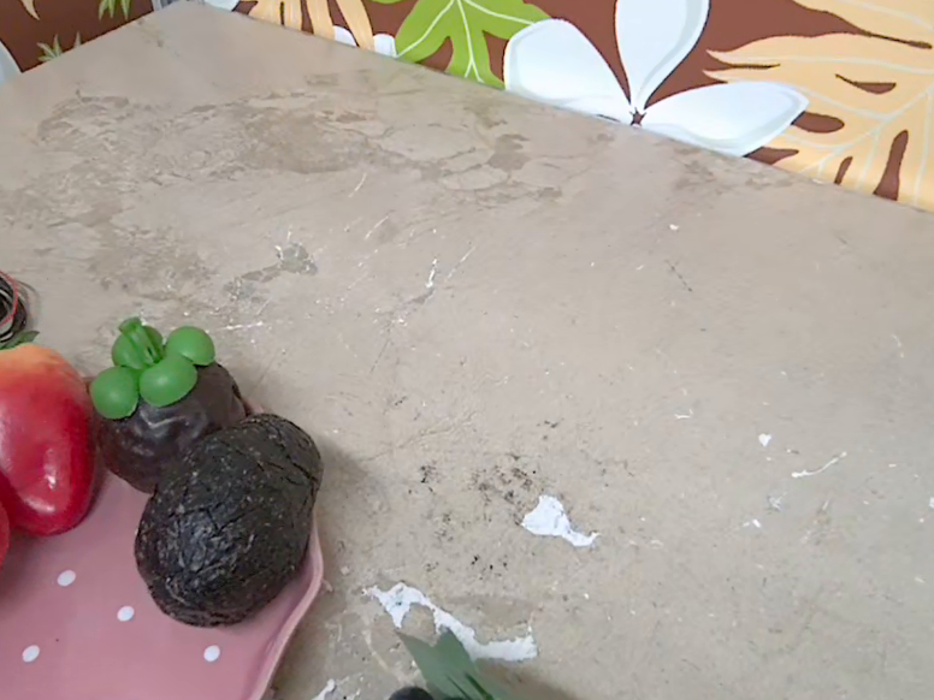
- Drag the green-topped mangosteen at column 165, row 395 horizontally toward the nearest side edge of the frame. Which of its sides is at the back, right or left?
- Right.
- If the image were displayed upside down on a monitor, which of the green-topped mangosteen or the avocado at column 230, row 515 would a viewer see further down the screen?
- The green-topped mangosteen.
